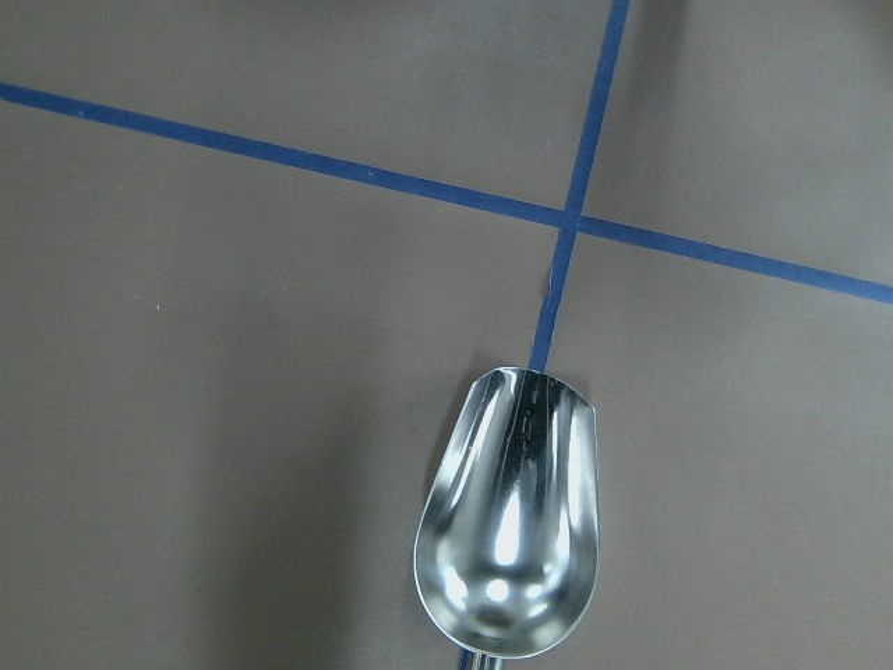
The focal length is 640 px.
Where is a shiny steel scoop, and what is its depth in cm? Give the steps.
Pixel: (507, 538)
Edges: (422, 517), (597, 517)
Size in the image = 597 - 422 = 175 px
True size ~ 9.7 cm
Distance = focal length * true size / size in the image = 640 * 9.7 / 175 = 35.5 cm
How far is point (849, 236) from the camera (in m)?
0.380
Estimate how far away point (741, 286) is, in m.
0.378
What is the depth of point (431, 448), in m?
0.374
